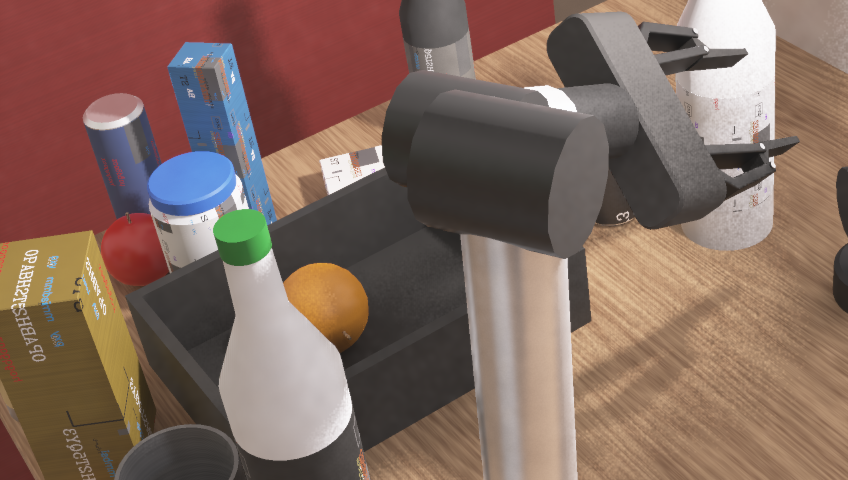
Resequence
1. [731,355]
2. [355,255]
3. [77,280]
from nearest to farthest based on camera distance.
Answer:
1. [77,280]
2. [731,355]
3. [355,255]

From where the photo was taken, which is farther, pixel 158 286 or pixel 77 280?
pixel 158 286

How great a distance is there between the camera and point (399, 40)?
172.8 cm

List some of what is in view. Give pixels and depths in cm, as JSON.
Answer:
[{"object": "bottle", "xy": [281, 371], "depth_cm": 85.0}]

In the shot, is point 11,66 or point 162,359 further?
point 11,66

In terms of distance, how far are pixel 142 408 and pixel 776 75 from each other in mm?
680

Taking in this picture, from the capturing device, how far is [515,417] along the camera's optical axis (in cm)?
74.5

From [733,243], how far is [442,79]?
46.2 cm

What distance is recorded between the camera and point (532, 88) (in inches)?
33.67

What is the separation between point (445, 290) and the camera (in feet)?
3.964

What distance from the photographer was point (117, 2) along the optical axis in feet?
4.953

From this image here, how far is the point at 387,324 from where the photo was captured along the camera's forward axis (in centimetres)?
118.5

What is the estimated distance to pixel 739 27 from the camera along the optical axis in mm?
1081

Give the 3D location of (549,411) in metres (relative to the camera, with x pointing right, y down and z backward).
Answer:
(0.064, 0.087, -0.745)

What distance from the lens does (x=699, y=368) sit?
1.102 m

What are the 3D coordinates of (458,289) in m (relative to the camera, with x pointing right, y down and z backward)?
(0.028, 0.041, -1.207)

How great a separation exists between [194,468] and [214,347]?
0.198m

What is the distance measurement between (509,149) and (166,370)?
0.552 meters
